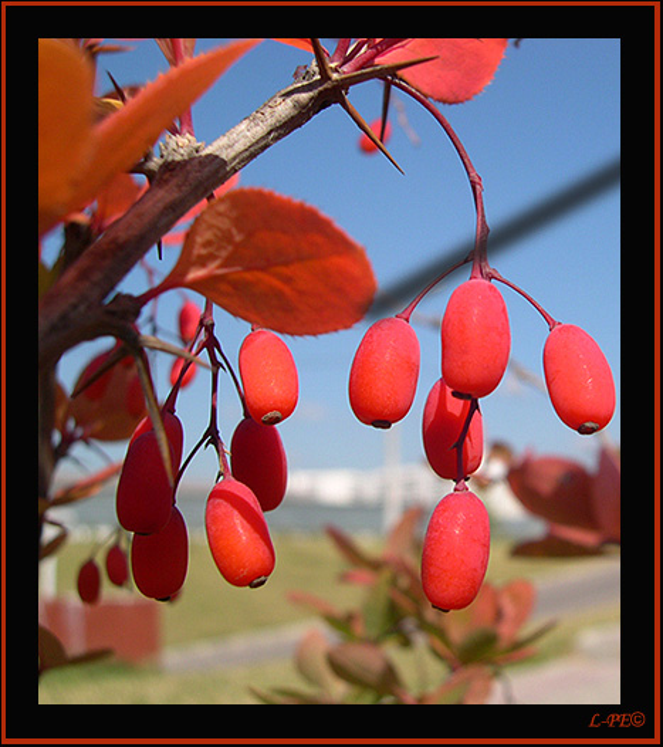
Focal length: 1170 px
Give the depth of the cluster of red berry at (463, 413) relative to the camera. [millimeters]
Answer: Close to 119 millimeters.
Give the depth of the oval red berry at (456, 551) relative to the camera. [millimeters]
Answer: Close to 110 millimeters.
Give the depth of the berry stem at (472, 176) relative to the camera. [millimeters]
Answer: Close to 116 millimeters.
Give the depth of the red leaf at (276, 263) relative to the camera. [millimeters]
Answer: Close to 102 millimeters.
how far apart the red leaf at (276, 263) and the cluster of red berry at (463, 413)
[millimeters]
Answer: Somewhere around 29 millimeters.
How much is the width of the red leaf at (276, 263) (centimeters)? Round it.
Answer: Best guess: 1 centimeter.
